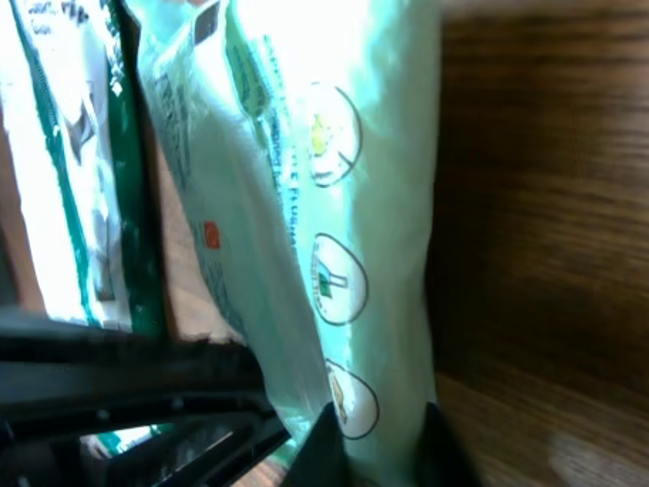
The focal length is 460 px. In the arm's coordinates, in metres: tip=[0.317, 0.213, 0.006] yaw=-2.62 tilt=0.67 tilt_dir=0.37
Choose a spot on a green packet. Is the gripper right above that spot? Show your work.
Green packet: at (70, 121)
Spot straight below the gripper: (433, 382)
Offset right in the picture ≈ -0.163 m
Offset up in the picture ≈ 0.054 m
Picture right, in the arm's axes = (cos(yaw), sin(yaw)) = (cos(-2.62), sin(-2.62)) = (-0.867, -0.498)
Picture up, in the arm's axes = (-sin(yaw), cos(yaw)) = (0.498, -0.867)
Move = offset right · picture right + offset up · picture up = -0.163 · (-0.867, -0.498) + 0.054 · (0.498, -0.867) = (0.168, 0.034) m
Goal = tip + move = (0.317, 0.213) + (0.168, 0.034) = (0.485, 0.247) m
Length of the move = √(0.168² + 0.034²) = 0.171 m
Lined up (within 0.02 m)? 0.171 ≥ 0.02, so no
